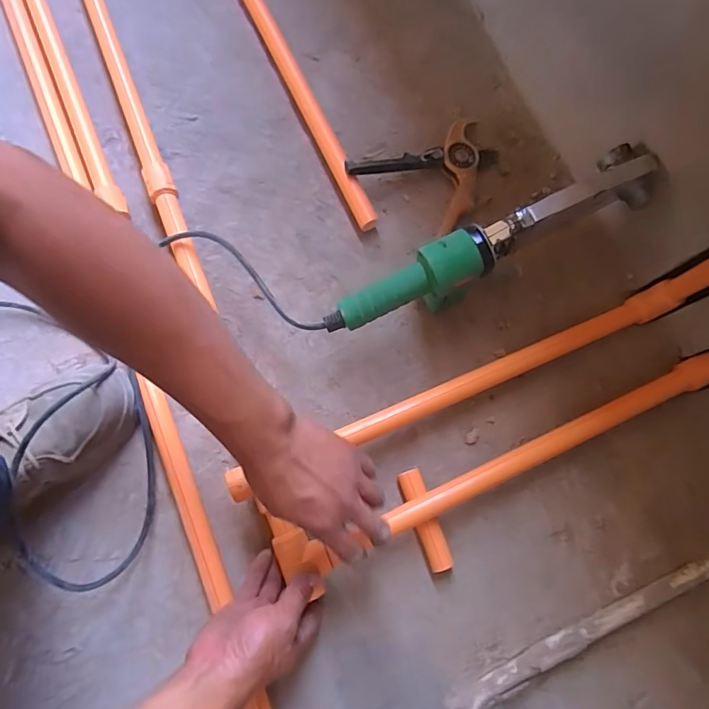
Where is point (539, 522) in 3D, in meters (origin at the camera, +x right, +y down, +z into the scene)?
(0.210, 0.191, 0.547)

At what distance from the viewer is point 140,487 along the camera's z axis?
0.554 meters

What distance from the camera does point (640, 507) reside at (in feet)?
1.781

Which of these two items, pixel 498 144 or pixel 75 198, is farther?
pixel 498 144

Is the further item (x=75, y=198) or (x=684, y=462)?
(x=684, y=462)

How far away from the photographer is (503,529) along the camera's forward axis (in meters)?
0.545

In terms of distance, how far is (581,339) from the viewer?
566mm

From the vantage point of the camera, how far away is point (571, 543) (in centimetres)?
54.0

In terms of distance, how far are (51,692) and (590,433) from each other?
2.096ft

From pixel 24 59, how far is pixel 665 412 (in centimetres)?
95.1

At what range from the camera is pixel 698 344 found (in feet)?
1.881

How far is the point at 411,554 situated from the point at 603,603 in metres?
0.210

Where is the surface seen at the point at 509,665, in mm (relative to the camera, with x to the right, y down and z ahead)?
(161, 323, 501)

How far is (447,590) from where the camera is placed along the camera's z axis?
523 millimetres

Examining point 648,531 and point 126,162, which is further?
point 126,162

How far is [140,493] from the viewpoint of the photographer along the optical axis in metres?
0.551

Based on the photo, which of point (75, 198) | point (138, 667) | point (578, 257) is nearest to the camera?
point (75, 198)

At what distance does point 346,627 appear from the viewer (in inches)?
20.45

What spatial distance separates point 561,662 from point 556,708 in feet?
0.144

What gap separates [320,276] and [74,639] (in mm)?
488

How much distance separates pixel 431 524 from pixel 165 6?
2.572 feet

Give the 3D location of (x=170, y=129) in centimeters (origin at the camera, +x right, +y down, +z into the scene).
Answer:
(-24.8, -30.4, 65.1)

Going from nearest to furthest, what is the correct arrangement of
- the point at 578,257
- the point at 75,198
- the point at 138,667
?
the point at 75,198, the point at 138,667, the point at 578,257
